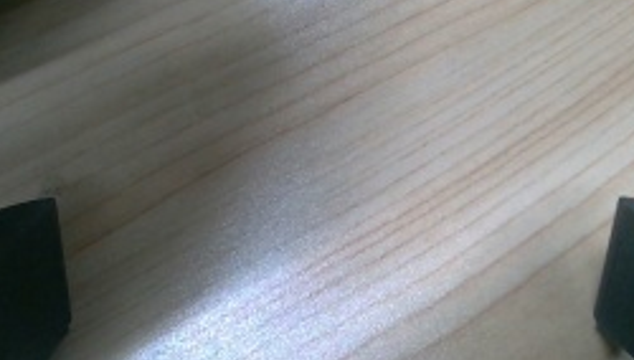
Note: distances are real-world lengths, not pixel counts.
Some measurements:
The Euclidean distance from pixel column 90, row 325 to pixel column 582, row 226 measures 0.10m.
From the camera, pixel column 602, row 34 is more distant than pixel column 582, row 226 by 0.02m.
distance from pixel column 589, row 211 to pixel column 338, row 62 is roughly 0.06m
In this photo, of pixel column 338, row 62 and pixel column 90, row 325, the more distant one is pixel column 338, row 62.
Seen from the camera, pixel column 589, row 211 lies at a depth of 0.11m.
By my estimate, pixel column 528, row 335 is 0.10m from the camera.
The estimated distance from pixel column 528, row 335 to pixel column 407, row 333 is 0.02m.
